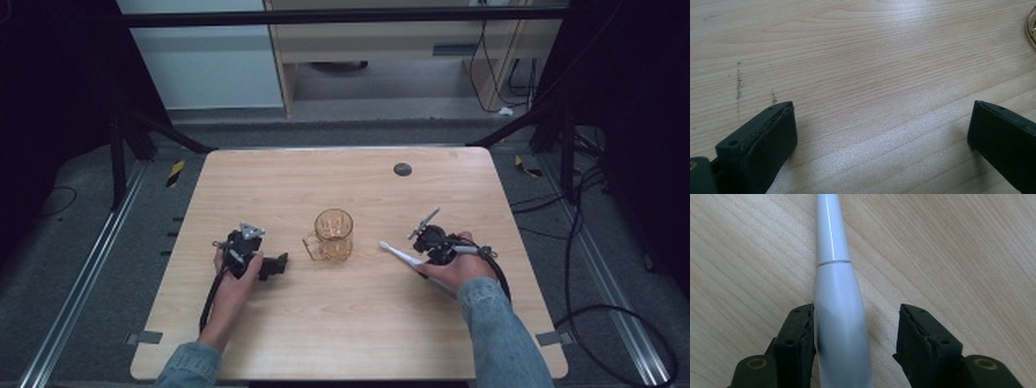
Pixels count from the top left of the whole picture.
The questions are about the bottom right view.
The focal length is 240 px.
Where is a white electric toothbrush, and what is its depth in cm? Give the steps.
Location: (841, 336)
Opposite edges: (816, 311), (863, 306)
Apparent size = sqrt((863 - 816)^2 + (311 - 306)^2) = 47 px
Physical size: about 1.8 cm
Distance = focal length * physical size / apparent size = 240 * 1.8 / 47 = 9.2 cm
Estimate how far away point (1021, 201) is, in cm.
13.7
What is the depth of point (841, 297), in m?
0.09
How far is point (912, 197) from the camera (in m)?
0.13
